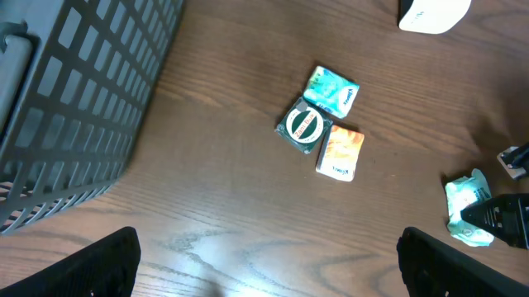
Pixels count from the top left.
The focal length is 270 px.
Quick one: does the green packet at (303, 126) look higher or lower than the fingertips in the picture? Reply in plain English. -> The green packet at (303, 126) is higher in the picture.
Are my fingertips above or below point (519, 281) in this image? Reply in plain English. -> In the image, the fingertips are above point (519, 281).
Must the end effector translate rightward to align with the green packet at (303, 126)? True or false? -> true
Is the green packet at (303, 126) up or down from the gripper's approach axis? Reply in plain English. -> Go down.
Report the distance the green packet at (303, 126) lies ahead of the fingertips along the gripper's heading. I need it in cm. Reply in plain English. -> Around 30.3 cm forward.
